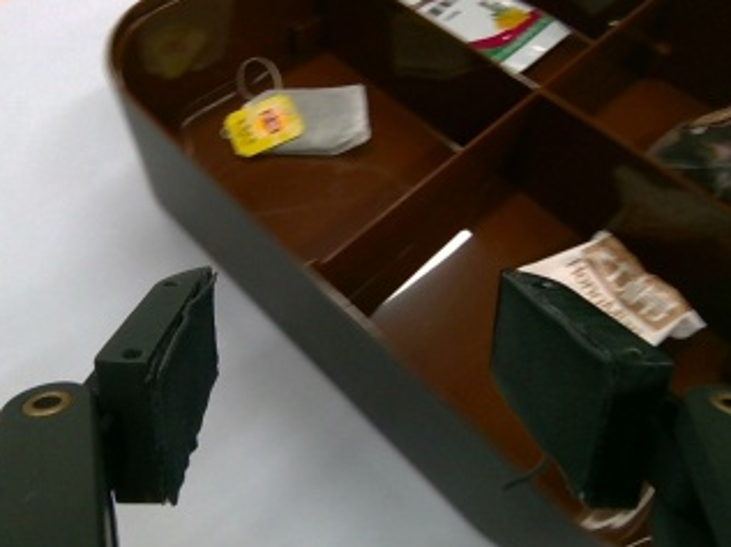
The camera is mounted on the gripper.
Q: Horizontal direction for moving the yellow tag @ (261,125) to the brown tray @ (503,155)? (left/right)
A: Right
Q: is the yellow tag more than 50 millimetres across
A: No
